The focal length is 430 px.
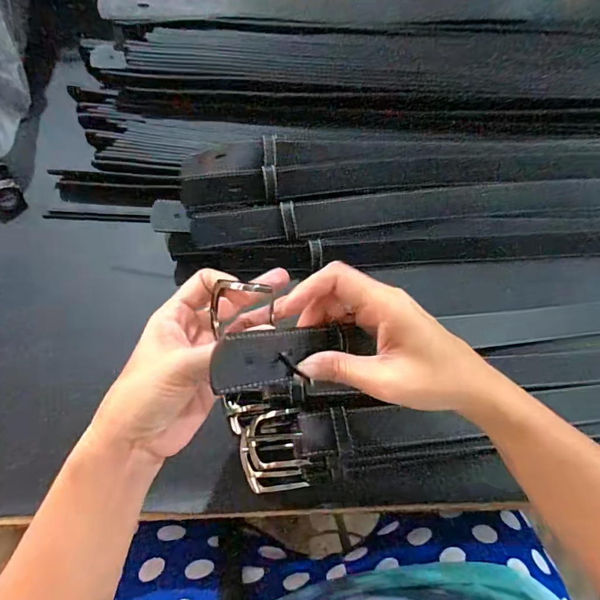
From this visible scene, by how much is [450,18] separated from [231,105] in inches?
11.78

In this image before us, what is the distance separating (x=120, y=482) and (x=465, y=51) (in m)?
0.63

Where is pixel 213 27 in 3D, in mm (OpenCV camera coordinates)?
(-102, -323, 495)

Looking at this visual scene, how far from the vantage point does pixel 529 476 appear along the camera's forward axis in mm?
291

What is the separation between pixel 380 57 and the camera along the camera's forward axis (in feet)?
1.81

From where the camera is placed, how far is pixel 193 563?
0.42 m

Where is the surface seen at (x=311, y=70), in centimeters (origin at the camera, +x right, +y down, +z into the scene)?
(1.5, -29.6, 54.0)

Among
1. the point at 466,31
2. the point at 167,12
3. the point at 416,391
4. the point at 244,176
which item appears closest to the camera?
the point at 416,391

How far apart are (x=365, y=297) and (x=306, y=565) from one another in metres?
0.32

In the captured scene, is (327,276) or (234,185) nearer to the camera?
(327,276)

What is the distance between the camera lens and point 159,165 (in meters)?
0.45

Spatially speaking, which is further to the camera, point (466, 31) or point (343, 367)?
point (466, 31)

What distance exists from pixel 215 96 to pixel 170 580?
54.0 centimetres

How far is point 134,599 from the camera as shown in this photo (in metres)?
0.41

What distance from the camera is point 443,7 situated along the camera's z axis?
521mm

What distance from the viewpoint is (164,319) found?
278 millimetres

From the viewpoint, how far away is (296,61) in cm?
52.9

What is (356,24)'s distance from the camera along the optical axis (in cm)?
52.0

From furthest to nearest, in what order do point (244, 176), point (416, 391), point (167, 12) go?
point (167, 12), point (244, 176), point (416, 391)

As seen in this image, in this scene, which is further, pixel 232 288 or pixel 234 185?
pixel 234 185

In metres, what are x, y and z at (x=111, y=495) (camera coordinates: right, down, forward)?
(-0.109, 0.112, 0.247)

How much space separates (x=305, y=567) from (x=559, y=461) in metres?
0.28

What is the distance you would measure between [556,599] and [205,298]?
42.0 cm
